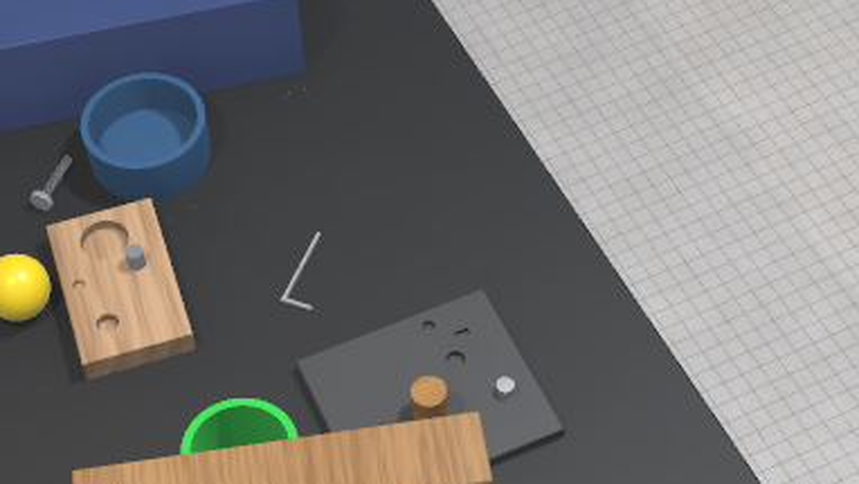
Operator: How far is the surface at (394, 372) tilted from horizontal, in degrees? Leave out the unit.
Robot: 0
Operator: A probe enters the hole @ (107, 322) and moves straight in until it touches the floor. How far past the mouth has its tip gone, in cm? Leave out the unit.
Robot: 0.6
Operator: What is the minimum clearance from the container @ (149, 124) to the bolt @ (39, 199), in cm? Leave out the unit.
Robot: 1.1
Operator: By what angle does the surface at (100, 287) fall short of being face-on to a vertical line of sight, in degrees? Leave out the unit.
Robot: 0
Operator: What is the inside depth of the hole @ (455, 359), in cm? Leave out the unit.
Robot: 0.4
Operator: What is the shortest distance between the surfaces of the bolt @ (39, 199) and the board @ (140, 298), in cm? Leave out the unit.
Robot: 2.2
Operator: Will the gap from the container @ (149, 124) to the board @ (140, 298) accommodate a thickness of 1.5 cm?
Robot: No.
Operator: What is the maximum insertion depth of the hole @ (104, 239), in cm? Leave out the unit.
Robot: 0.8
